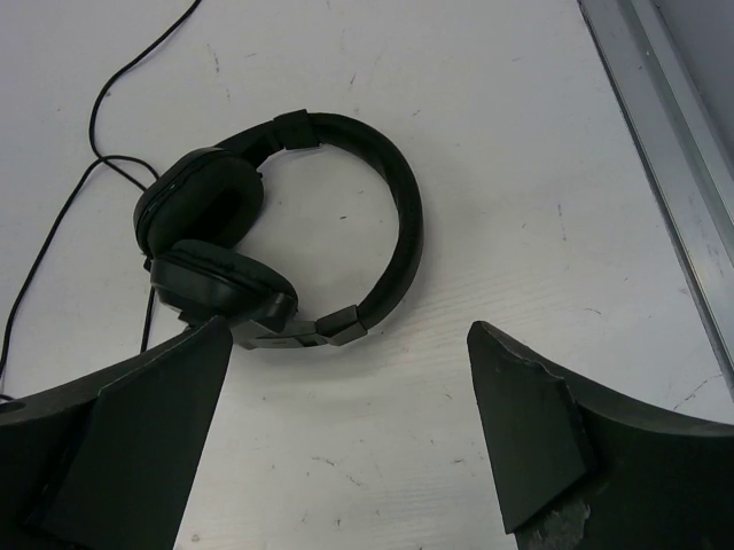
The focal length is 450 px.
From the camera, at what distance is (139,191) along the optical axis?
371 mm

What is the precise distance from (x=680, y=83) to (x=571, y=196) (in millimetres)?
109

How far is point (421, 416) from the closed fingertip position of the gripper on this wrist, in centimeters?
14.6

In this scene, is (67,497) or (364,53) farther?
(364,53)

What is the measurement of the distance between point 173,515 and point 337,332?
0.491ft

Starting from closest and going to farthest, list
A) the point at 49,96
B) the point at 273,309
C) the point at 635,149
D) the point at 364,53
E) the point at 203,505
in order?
the point at 273,309, the point at 635,149, the point at 203,505, the point at 364,53, the point at 49,96

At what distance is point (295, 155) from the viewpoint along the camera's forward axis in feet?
1.111

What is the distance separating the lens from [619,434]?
6.3 centimetres

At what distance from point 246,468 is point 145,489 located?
0.713 feet

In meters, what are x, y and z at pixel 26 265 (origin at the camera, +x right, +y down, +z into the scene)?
(-0.296, -0.014, 0.386)

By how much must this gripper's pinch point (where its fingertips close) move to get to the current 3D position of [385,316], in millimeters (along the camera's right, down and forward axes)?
(17, 4, 119)

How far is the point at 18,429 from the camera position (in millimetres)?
61

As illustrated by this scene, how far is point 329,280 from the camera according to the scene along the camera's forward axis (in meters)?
0.309

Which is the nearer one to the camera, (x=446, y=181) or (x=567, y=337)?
(x=567, y=337)

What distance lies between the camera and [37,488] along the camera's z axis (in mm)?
65

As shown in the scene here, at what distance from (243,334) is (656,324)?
0.235 meters

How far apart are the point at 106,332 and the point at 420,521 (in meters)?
0.271

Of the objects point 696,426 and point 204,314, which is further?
point 204,314

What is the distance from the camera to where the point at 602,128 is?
0.929 feet

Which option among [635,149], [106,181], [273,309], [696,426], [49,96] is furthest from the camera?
[49,96]

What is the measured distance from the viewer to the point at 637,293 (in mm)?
257

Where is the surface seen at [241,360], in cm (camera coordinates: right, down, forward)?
(-8.8, 5.5, 31.3)

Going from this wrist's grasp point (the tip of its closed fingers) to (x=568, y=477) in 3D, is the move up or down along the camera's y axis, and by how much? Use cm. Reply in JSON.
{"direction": "down", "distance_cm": 1.8}

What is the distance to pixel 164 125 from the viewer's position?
380mm

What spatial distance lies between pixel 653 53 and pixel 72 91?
1.595 feet

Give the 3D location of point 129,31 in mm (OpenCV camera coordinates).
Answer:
(-224, -235, 416)

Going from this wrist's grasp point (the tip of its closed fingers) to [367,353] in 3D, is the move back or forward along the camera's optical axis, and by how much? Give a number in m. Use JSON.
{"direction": "forward", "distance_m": 0.141}
